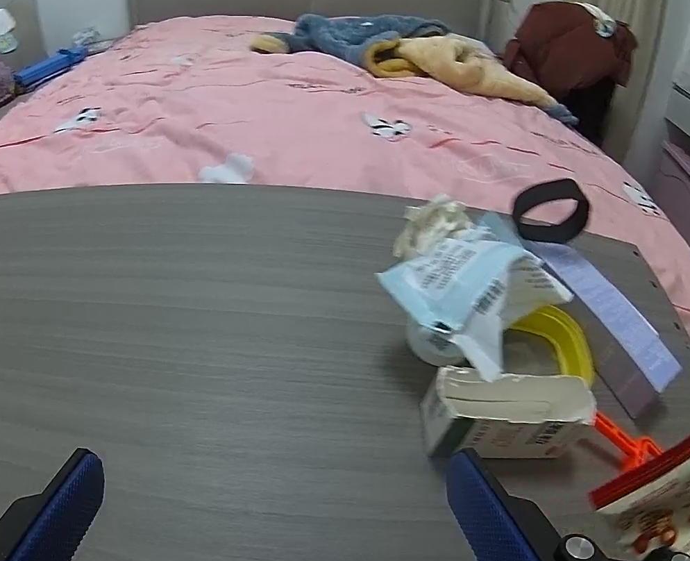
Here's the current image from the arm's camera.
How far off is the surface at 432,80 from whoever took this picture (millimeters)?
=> Approximately 1001 mm
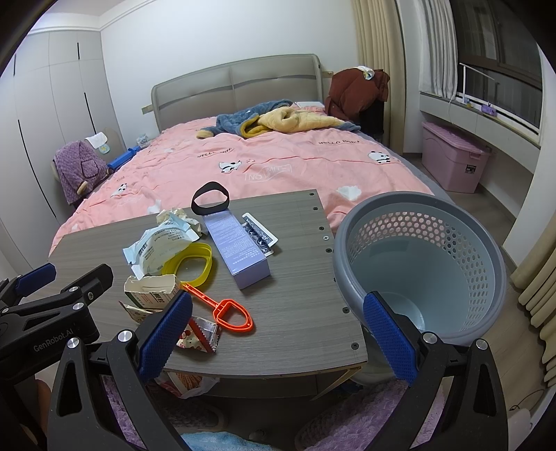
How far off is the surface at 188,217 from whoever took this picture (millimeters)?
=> Approximately 382 mm
